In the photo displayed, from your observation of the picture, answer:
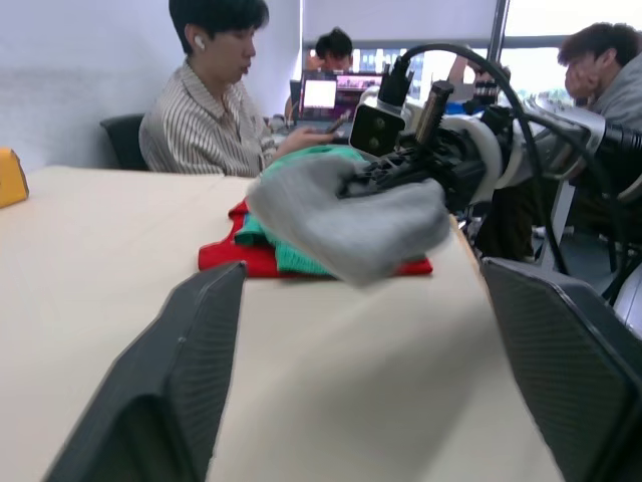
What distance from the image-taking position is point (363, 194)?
0.735 ft

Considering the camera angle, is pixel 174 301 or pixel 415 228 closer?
pixel 174 301

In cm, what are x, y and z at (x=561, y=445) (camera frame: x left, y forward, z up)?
(-4.4, 7.1, -3.7)

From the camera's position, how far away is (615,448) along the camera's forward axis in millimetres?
60

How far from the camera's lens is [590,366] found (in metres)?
0.063

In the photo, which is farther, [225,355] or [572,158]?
[572,158]

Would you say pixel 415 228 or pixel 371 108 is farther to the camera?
pixel 371 108

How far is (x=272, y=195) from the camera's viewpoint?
0.196 meters

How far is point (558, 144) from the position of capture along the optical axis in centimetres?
28.0

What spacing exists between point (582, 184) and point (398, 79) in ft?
0.540

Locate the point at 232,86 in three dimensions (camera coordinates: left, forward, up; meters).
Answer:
(0.221, 0.974, 0.380)

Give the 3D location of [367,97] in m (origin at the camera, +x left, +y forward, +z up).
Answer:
(-0.036, 0.304, 0.110)

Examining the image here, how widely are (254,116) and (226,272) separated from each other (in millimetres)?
1055

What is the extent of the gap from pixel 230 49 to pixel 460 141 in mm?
763

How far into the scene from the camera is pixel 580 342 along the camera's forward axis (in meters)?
0.065

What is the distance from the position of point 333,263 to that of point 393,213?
4.5 centimetres

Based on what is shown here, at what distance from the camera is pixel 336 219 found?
19.6 cm

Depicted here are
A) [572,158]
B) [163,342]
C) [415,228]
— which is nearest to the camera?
[163,342]

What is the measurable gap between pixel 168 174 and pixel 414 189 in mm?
712

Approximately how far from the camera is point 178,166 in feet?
2.804

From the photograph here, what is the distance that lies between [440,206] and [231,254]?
254 millimetres

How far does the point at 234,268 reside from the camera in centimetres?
9.1

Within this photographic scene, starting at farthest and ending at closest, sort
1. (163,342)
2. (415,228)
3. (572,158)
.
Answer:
(572,158) → (415,228) → (163,342)
